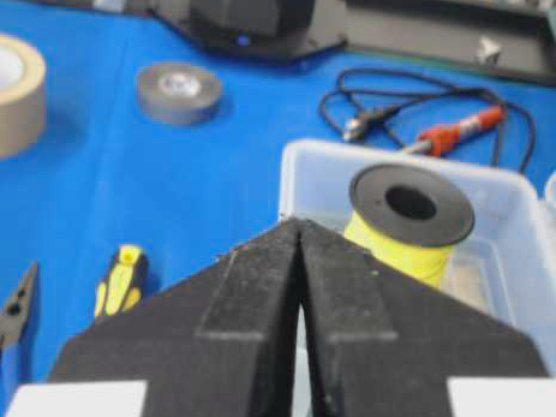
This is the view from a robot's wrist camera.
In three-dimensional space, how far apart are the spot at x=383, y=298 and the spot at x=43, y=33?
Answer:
About 0.677 meters.
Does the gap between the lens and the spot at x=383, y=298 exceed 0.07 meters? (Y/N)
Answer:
Y.
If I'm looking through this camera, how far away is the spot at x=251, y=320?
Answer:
About 0.097 meters.
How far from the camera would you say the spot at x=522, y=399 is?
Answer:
About 0.081 meters.
